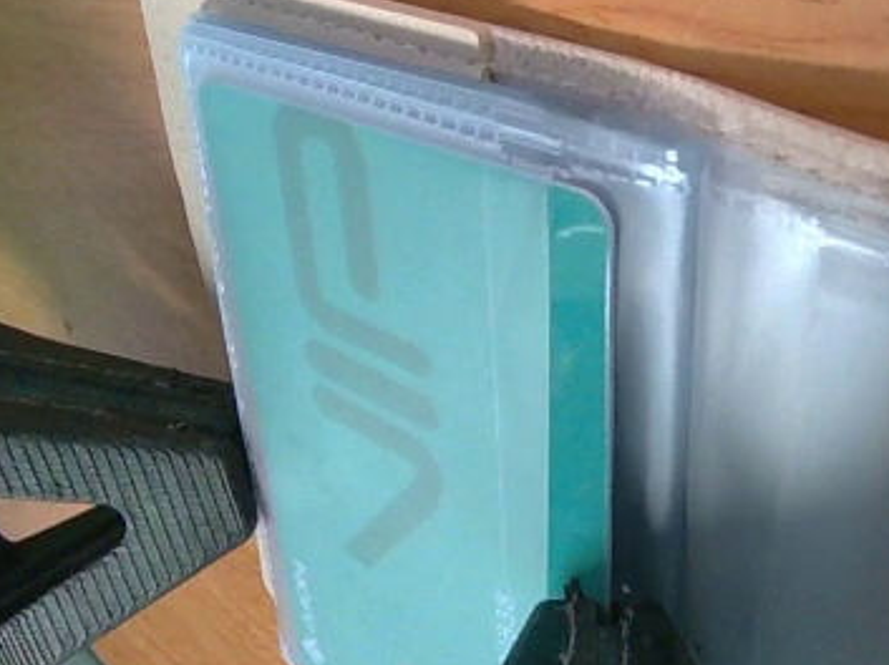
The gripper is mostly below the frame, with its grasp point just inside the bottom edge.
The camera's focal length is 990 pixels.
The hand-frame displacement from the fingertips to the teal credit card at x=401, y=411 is 0.02 m left, 0.02 m up and 0.01 m forward.
